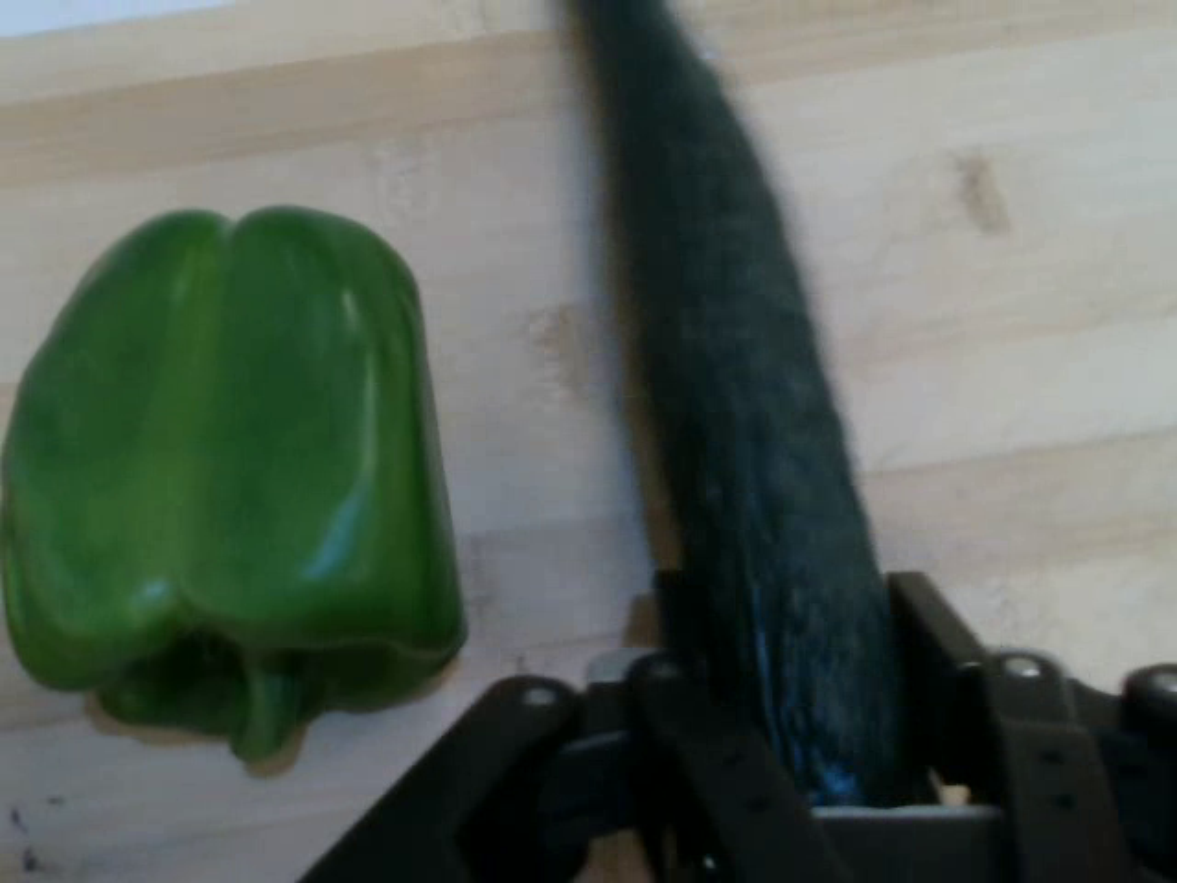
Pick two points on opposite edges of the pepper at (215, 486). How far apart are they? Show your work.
Physical size ≈ 9.1 cm
Edge pixels: (176, 211), (255, 759)
Size in the image = √((255 - 176)² + (759 - 211)²) = 554 px
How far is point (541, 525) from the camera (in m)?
0.22
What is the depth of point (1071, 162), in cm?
24.8
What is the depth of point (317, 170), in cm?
25.1
